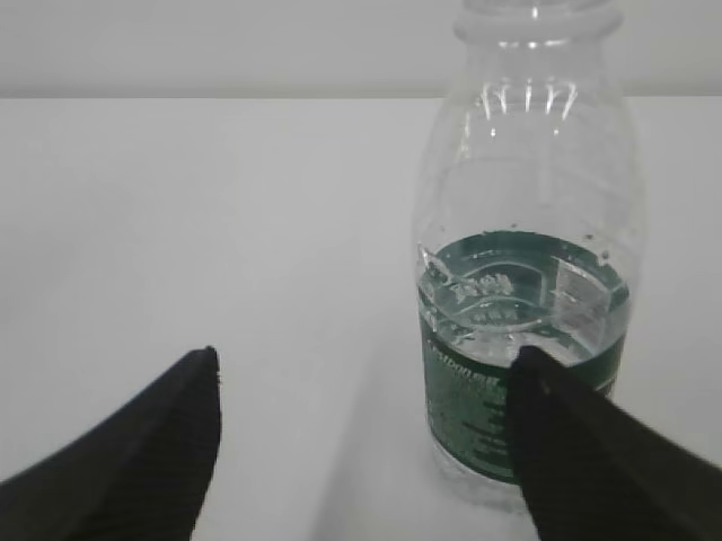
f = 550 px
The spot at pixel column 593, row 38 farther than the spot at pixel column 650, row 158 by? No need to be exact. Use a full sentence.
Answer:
Subtracting the depth of the spot at pixel column 650, row 158 from that of the spot at pixel column 593, row 38 gives 8 centimeters.
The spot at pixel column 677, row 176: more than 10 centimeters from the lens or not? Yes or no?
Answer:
Yes
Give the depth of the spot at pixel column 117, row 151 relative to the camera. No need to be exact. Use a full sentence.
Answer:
The scene depth at the spot at pixel column 117, row 151 is 46 centimeters.
